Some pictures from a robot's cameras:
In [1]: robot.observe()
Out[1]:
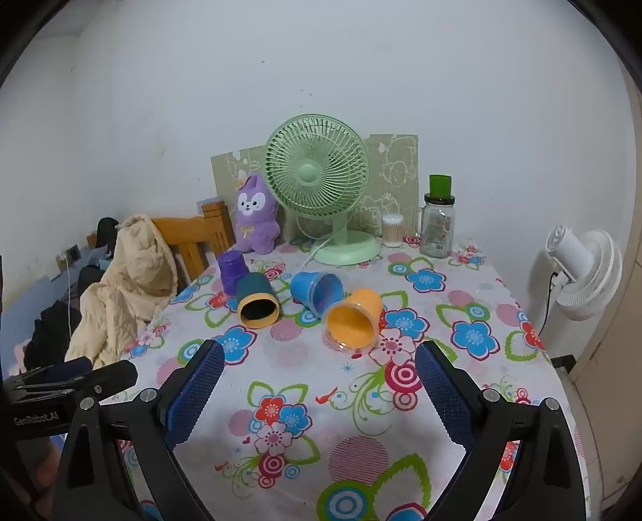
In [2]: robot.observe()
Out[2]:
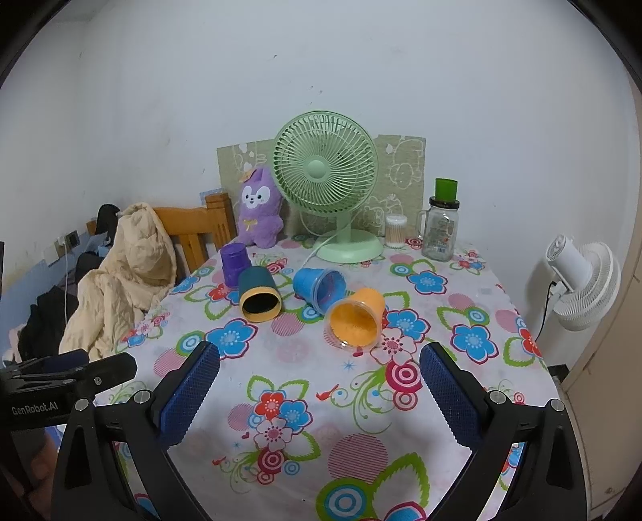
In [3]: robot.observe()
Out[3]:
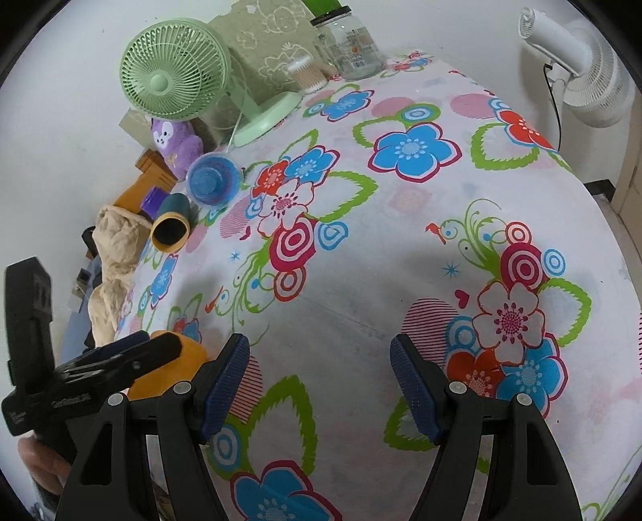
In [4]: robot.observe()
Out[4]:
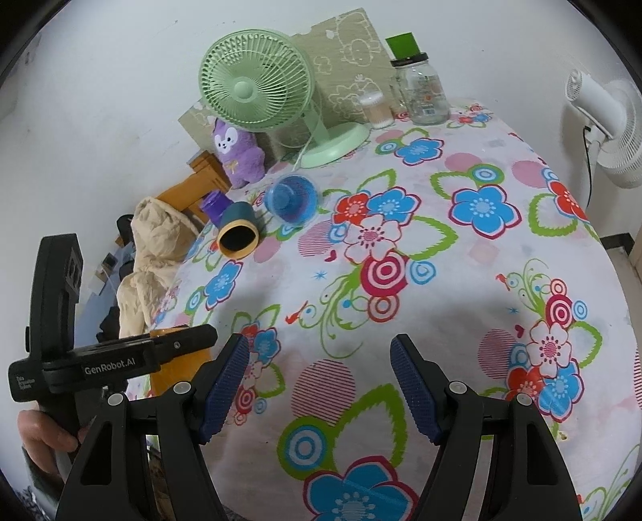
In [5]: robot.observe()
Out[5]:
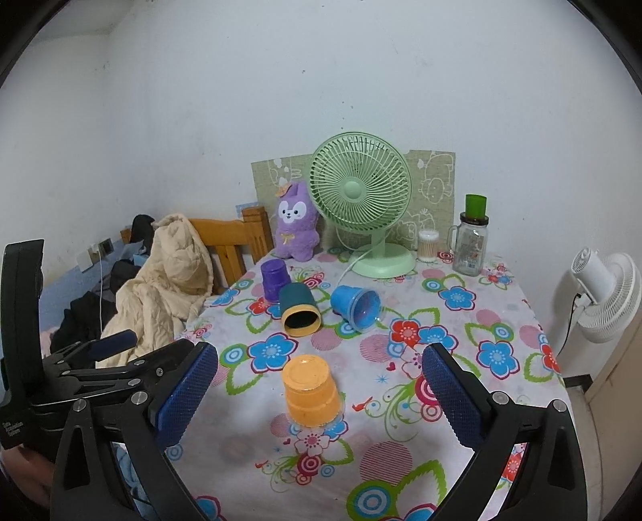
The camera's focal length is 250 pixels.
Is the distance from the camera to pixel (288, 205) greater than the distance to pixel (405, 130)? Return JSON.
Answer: {"answer": true}
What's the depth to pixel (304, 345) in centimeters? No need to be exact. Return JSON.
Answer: {"answer_cm": 40}
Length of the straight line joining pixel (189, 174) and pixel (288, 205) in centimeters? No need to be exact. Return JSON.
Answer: {"answer_cm": 46}
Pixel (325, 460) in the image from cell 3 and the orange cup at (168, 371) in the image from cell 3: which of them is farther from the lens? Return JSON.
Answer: {"answer": "orange cup at (168, 371) in the image from cell 3"}
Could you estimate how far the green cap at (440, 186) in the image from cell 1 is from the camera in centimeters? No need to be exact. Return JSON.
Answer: {"answer_cm": 46}
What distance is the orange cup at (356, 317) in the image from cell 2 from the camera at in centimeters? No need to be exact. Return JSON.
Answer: {"answer_cm": 36}
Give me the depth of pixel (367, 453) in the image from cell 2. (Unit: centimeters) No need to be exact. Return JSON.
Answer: {"answer_cm": 20}
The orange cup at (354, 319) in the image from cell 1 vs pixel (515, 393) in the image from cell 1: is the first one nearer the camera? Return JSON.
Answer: {"answer": false}
